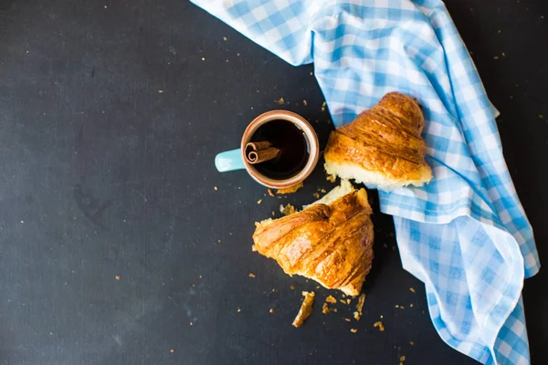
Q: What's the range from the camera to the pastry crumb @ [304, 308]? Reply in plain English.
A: About 75.4 cm from the camera.
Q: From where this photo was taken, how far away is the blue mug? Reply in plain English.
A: Somewhere near 69.4 cm.
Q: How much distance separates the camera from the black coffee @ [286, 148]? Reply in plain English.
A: Maybe 72.1 cm.
